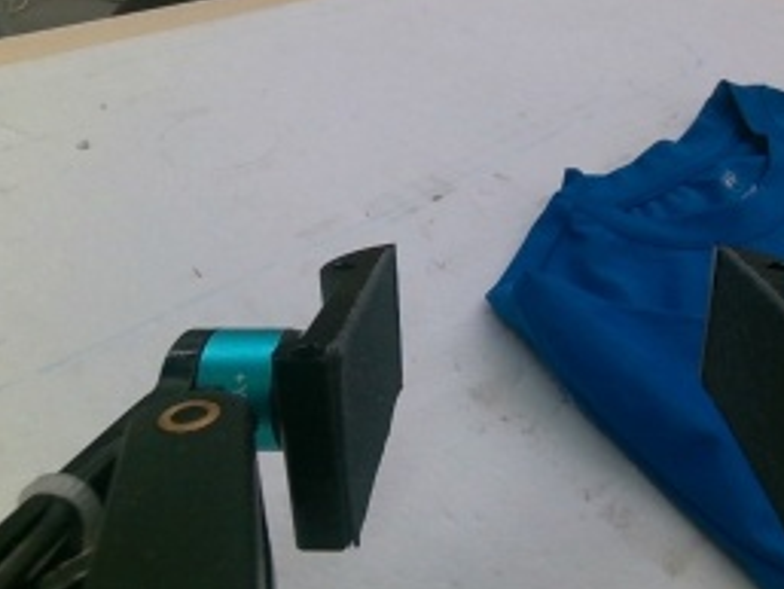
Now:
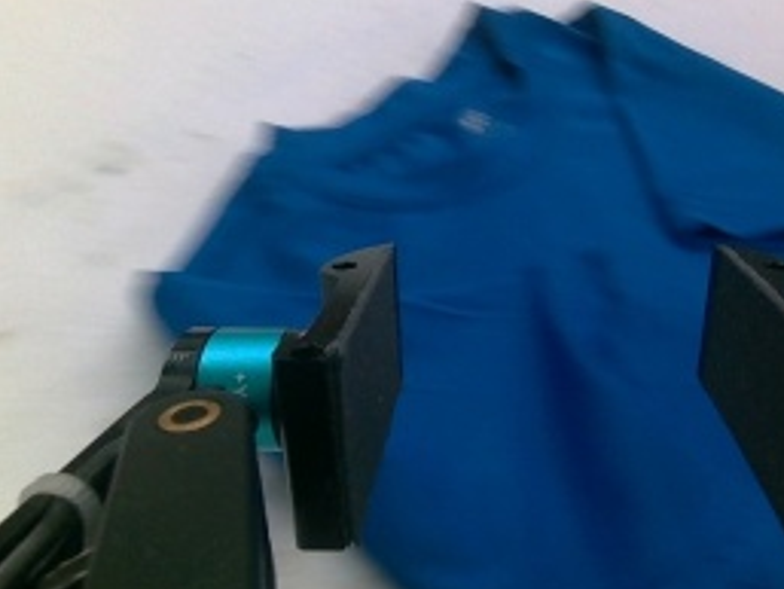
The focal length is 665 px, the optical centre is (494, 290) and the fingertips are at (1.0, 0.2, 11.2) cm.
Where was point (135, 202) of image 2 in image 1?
[458, 224]
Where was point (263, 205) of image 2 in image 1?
[567, 233]
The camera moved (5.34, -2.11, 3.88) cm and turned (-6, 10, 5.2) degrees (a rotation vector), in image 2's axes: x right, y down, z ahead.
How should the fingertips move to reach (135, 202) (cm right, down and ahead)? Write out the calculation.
Same point in image 1: (458, 224)
Lens distortion: small
Without the rotation = (458, 224) rotated by (6, -10, -5.2) degrees = (328, 159)
Disparity in x = 328 - 135 = 193 px
Pixels from centre = 328 - 494 = -166 px
Depth = (focal length * move right - pixels from centre * move ahead) / disparity = (665 * 5.34 - (-166) * 3.88) / 193 = (3551.1 - (-644.08)) / 193 = 4195.18 / 193 = 21.7 cm
Right of the camera = (x - centre x) * depth / focal length = (135 - 494) * 21.7 / 665 = -11.7 cm
Down from the camera = (y - centre y) * depth / focal length = (202 - 290) * 21.7 / 665 = -2.9 cm
From the fingertips = (right, down, depth) - fingertips = (-11.7, -2.9, 21.7) - (1.0, 0.2, 11.2) = (-12.7, -3.1, 10.5) cm
Would the fingertips close on that exact spot? no
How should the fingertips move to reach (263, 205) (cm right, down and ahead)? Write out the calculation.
Same point in image 1: (567, 233)
Lens distortion: small
Without the rotation = (567, 233) rotated by (6, -10, -5.2) degrees = (442, 161)
Disparity in x = 442 - 263 = 179 px
Pixels from centre = 442 - 494 = -52 px
Depth = (focal length * move right - pixels from centre * move ahead) / disparity = (665 * 5.34 - (-52) * 3.88) / 179 = (3551.1 - (-201.76)) / 179 = 3752.86 / 179 = 21.0 cm
Right of the camera = (x - centre x) * depth / focal length = (263 - 494) * 21.0 / 665 = -7.3 cm
Down from the camera = (y - centre y) * depth / focal length = (205 - 290) * 21.0 / 665 = -2.7 cm
From the fingertips = (right, down, depth) - fingertips = (-7.3, -2.7, 21.0) - (1.0, 0.2, 11.2) = (-8.3, -2.9, 9.8) cm
Would the fingertips close on that exact spot? no
